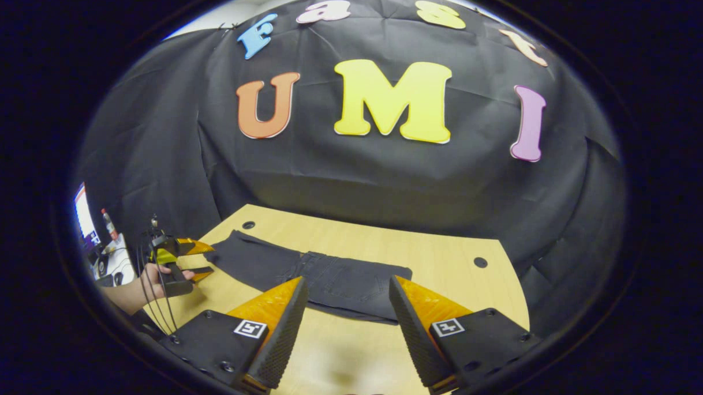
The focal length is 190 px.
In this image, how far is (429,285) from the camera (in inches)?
15.96

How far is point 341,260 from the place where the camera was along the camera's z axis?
45.6 cm

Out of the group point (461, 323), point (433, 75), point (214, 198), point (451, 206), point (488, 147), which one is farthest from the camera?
point (214, 198)

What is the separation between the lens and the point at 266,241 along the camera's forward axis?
0.554 m

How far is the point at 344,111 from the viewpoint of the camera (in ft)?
1.649

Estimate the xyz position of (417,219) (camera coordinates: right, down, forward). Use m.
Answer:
(0.234, 0.089, 0.622)

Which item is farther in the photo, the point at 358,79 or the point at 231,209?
the point at 231,209

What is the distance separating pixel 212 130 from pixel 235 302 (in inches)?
26.92

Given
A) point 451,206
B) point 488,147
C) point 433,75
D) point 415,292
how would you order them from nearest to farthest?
point 415,292
point 433,75
point 488,147
point 451,206

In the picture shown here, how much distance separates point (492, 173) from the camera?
47.2 cm

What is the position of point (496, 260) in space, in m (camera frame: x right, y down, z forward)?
(0.501, 0.237, 0.455)

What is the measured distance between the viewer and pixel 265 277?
404 mm

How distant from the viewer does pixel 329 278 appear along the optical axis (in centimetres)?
40.1

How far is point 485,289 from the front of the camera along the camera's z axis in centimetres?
35.5

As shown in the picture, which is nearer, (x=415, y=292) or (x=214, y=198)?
(x=415, y=292)

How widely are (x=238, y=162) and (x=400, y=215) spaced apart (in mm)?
643

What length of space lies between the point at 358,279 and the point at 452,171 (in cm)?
44.1

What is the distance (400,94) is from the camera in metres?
0.443

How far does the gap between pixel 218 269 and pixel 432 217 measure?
28.85 inches

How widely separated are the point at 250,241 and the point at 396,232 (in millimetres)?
513

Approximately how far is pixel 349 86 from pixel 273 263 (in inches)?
24.64

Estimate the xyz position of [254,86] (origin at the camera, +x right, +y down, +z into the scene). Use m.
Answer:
(-0.341, -0.458, 0.476)

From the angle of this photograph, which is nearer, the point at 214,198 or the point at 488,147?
the point at 488,147
